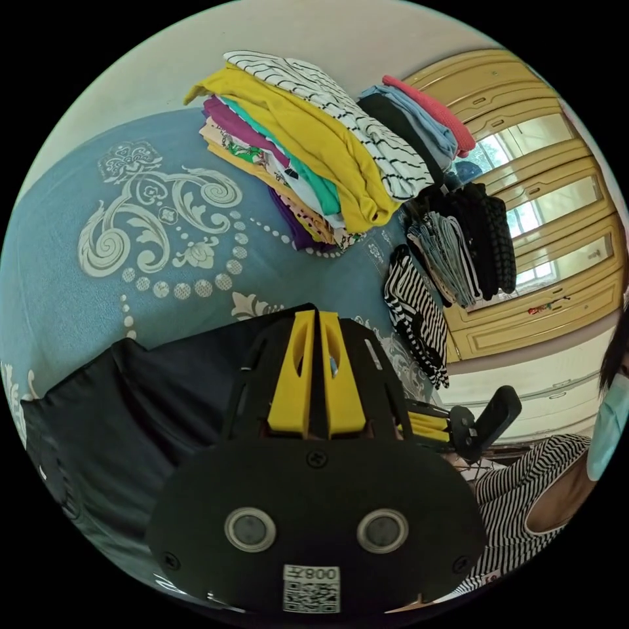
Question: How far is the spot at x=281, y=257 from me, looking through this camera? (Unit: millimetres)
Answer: Approx. 284 millimetres.

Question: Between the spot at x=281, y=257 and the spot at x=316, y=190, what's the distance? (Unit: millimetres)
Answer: Approx. 120 millimetres.

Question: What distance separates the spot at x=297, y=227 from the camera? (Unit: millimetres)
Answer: Approx. 298 millimetres.

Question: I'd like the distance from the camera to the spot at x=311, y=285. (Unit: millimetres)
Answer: Approx. 307 millimetres.

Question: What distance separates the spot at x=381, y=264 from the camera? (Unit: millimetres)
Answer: Approx. 479 millimetres.

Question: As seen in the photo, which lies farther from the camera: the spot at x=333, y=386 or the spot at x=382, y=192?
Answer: The spot at x=382, y=192.

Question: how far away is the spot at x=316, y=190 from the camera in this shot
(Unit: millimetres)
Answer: Approx. 197 millimetres.

